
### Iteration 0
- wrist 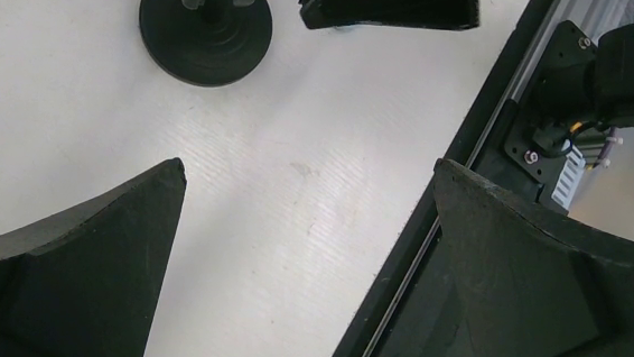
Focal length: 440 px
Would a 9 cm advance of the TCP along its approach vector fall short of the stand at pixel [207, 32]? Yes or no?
Yes
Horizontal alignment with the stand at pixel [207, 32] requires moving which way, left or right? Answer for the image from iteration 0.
Left

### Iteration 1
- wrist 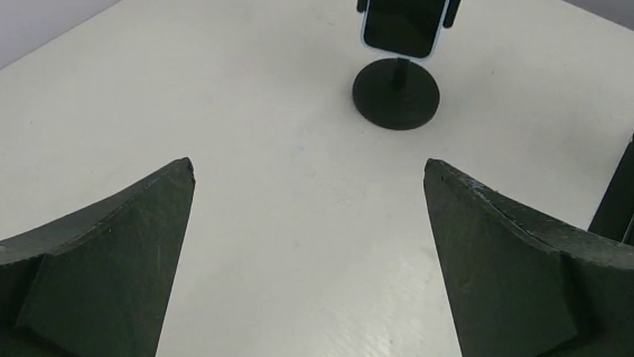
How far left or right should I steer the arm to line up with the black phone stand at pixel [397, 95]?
Right by 10.7 cm

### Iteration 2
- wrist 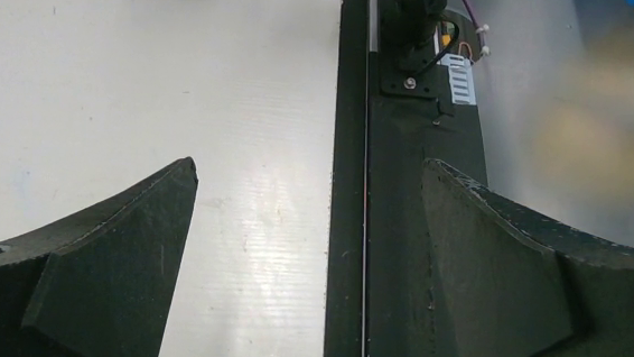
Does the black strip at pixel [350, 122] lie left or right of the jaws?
Right
